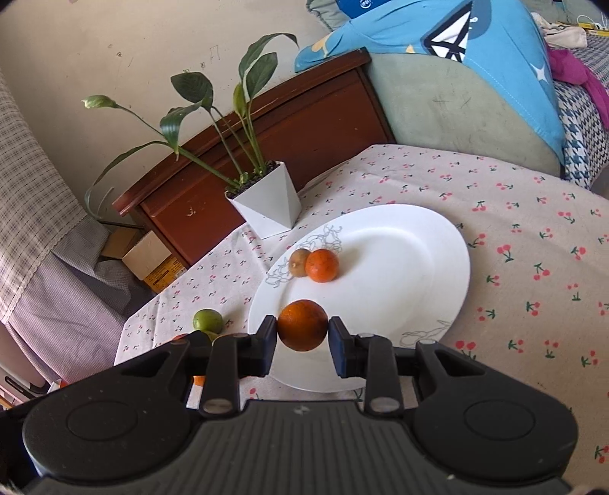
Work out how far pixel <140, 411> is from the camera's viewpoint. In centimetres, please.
4.8 cm
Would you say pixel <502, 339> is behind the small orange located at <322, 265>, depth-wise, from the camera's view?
Nope
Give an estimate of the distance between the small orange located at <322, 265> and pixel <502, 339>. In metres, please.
0.164 m
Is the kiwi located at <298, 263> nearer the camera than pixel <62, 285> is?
Yep
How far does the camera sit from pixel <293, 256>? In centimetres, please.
28.5 cm
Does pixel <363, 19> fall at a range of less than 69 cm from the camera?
Yep
